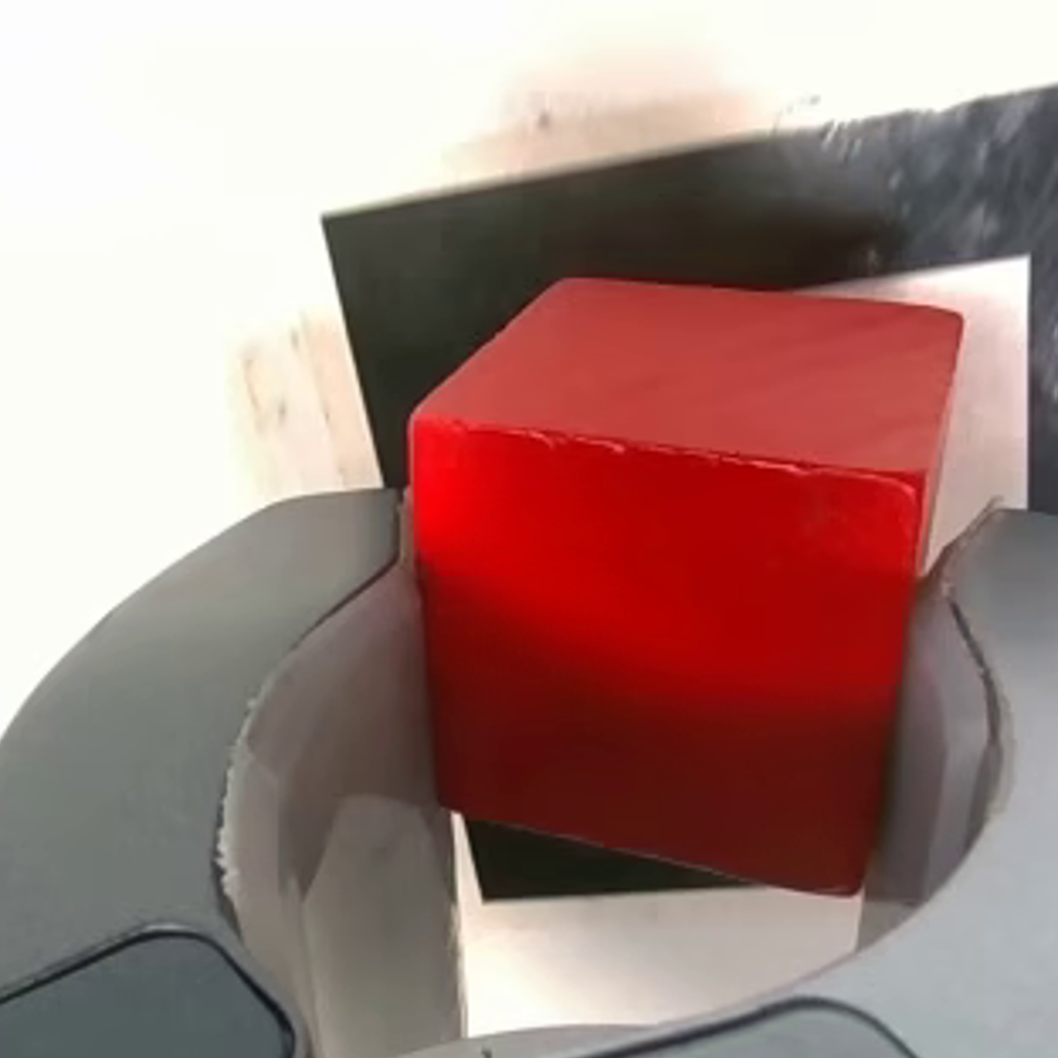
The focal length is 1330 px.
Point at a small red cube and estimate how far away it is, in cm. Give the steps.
Pixel: (679, 574)
Opposite edges: (415, 526), (911, 604)
Size in the image = sqrt((911 - 415)^2 + (604 - 526)^2) = 502 px
Actual size ≈ 4.0 cm
Distance = focal length * actual size / size in the image = 1330 * 4.0 / 502 = 10.6 cm
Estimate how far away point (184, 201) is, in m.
0.161
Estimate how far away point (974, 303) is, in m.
0.152
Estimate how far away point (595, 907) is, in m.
0.205
